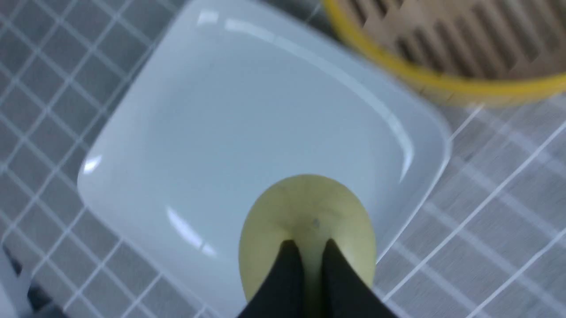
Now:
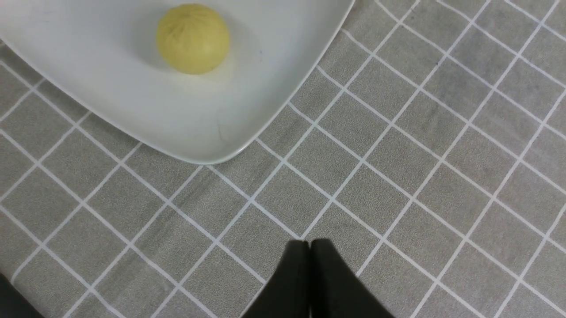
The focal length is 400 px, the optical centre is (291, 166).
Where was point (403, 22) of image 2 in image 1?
[499, 192]
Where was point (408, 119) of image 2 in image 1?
[492, 312]
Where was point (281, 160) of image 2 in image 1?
out of view
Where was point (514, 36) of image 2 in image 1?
out of view
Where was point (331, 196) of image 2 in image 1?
out of view
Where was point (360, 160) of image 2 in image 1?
out of view
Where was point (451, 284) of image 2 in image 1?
out of view
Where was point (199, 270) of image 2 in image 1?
out of view
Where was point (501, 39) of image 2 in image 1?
out of view
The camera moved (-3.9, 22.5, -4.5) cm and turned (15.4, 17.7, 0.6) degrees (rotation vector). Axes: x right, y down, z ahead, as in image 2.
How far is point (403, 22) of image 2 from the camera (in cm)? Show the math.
Match in image 1: (499, 192)
Lens distortion: small
Corrected for the turn = (499, 192) rotated by (-15.4, -17.7, -0.6) degrees = (367, 295)
Parallax in y = 295 - 22 = 273 px
Pixels from centre = 295 - 166 = 129 px
Depth = (focal length * move down - pixels from centre * move ahead) / parallax = (400 * 22.5 - 129 * (-4.5)) / 273 = (9000 - (-580.5)) / 273 = 9580.5 / 273 = 35.1 cm
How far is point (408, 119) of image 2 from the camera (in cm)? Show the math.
Match in image 1: (492, 312)
Lens distortion: small
Corrected for the turn = (492, 312) rotated by (-15.4, -17.7, -0.6) degrees = (373, 425)
Parallax in y = 425 - 119 = 306 px
Pixels from centre = 425 - 166 = 259 px
Depth = (focal length * move down - pixels from centre * move ahead) / parallax = (400 * 22.5 - 259 * (-4.5)) / 306 = (9000 - (-1165.5)) / 306 = 10165.5 / 306 = 33.2 cm
